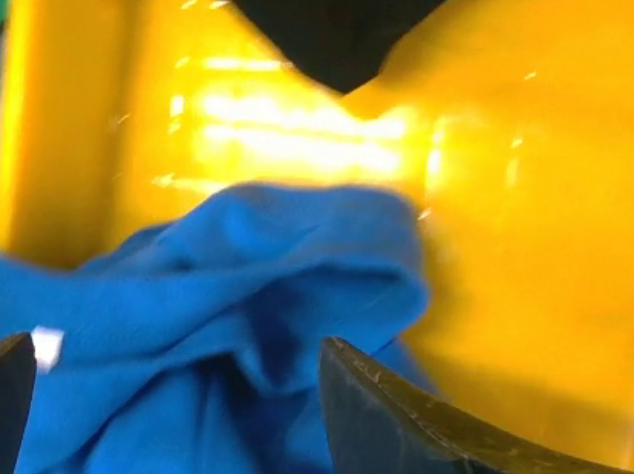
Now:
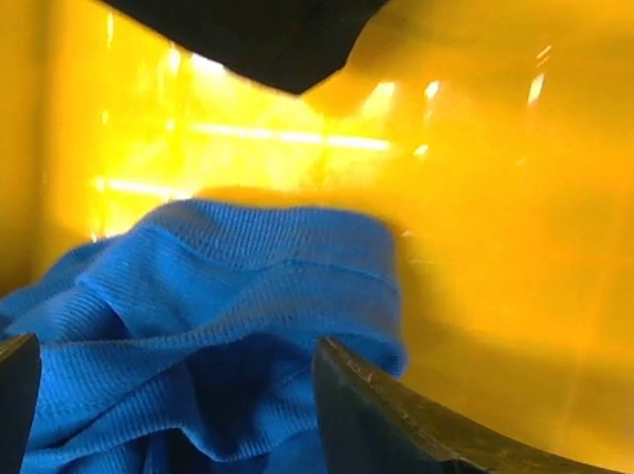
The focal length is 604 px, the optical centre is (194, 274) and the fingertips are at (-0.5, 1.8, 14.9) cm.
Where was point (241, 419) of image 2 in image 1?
[289, 356]
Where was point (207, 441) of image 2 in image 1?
[263, 368]
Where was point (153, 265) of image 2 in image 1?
[222, 226]
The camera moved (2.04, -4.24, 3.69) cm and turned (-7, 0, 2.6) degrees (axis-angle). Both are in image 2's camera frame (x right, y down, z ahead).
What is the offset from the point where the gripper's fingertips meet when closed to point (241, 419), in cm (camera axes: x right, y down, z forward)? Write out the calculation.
Same point in image 1: (289, 356)
Lens distortion: small
With the camera's turn undone = (289, 356) rotated by (7, 0, -2.6) degrees = (290, 277)
Shift in y = 277 - 419 = -142 px
Pixels from centre = 277 - 274 = 3 px
Depth = (focal length · move down - pixels from centre · move ahead) / shift = (604 · (-4.24) - 3 · 3.69) / (-142) = (-2560.96 - 11.07) / (-142) = -2572.03 / (-142) = 18.1 cm
Right of the camera = (x - centre x) · depth / focal length = (241 - 194) · 18.1 / 604 = 1.4 cm
Down from the camera = (y - centre y) · depth / focal length = (419 - 274) · 18.1 / 604 = 4.3 cm
From the fingertips = (right, down, depth) - fingertips = (1.4, 4.3, 18.1) - (-0.5, 1.8, 14.9) = (1.9, 2.5, 3.2) cm
Between the fingers? no
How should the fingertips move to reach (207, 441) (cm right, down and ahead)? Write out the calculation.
Same point in image 1: (263, 368)
Lens distortion: small
With the camera's turn undone = (263, 368) rotated by (7, 0, -2.6) degrees = (265, 290)
Shift in y = 290 - 441 = -151 px
Pixels from centre = 290 - 274 = 16 px
Depth = (focal length · move down - pixels from centre · move ahead) / shift = (604 · (-4.24) - 16 · 3.69) / (-151) = (-2560.96 - 59.04) / (-151) = -2620 / (-151) = 17.4 cm
Right of the camera = (x - centre x) · depth / focal length = (207 - 194) · 17.4 / 604 = 0.4 cm
Down from the camera = (y - centre y) · depth / focal length = (441 - 274) · 17.4 / 604 = 4.8 cm
From the fingertips = (right, down, depth) - fingertips = (0.4, 4.8, 17.4) - (-0.5, 1.8, 14.9) = (0.9, 3.0, 2.5) cm
Between the fingers? no
